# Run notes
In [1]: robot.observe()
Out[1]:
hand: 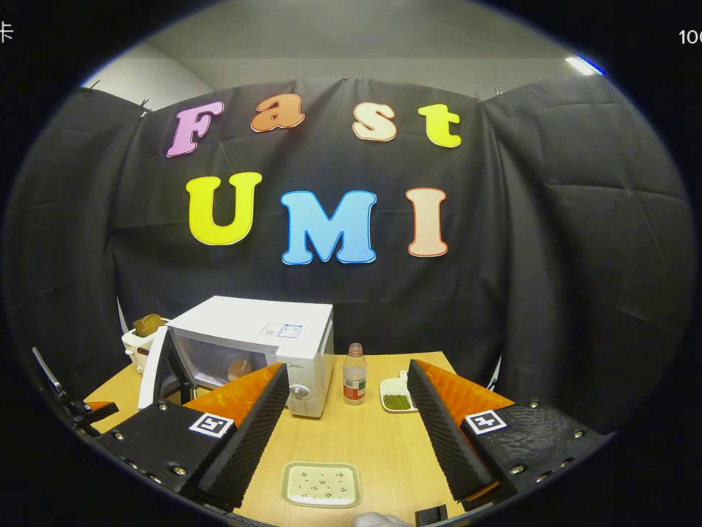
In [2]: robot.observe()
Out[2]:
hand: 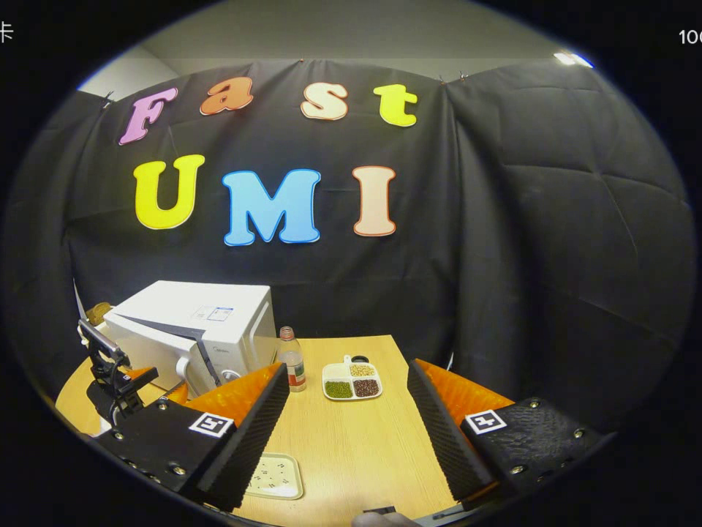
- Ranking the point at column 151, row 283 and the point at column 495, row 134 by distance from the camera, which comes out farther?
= point at column 151, row 283
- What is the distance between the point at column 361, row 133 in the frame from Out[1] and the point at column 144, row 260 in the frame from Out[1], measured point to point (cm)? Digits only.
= 109.7
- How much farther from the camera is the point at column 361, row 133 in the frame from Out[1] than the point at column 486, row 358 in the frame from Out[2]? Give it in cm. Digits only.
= 13.2
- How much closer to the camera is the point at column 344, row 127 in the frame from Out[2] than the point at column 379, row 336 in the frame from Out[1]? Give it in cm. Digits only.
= 14.4
